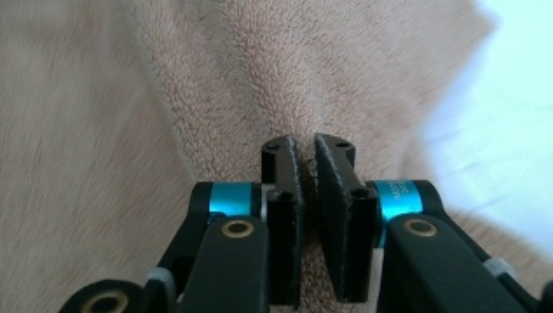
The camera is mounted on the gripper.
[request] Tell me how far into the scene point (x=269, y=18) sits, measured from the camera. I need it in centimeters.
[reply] 15.1
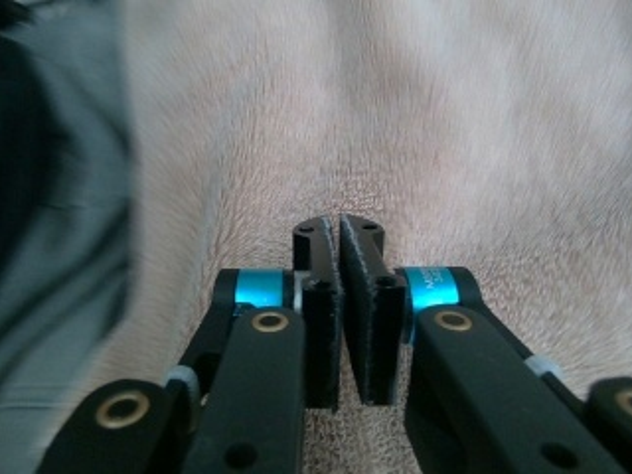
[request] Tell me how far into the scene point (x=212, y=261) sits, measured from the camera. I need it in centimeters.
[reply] 14.5
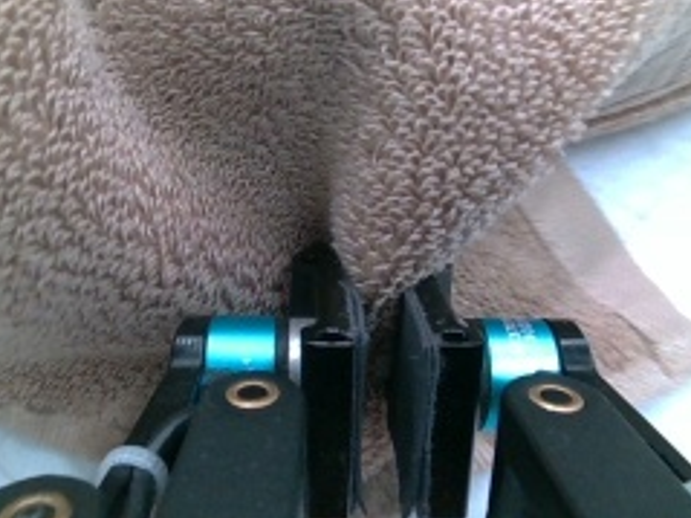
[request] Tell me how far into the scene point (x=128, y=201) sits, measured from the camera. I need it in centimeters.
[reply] 8.4
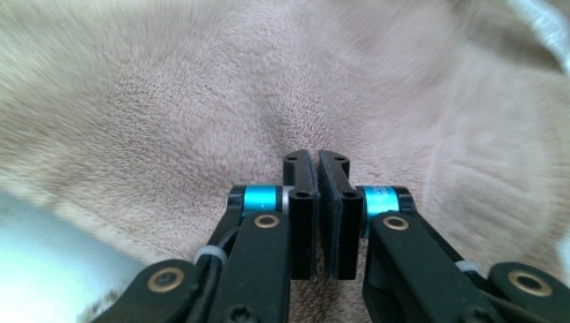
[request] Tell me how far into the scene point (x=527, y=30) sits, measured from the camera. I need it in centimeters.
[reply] 23.5
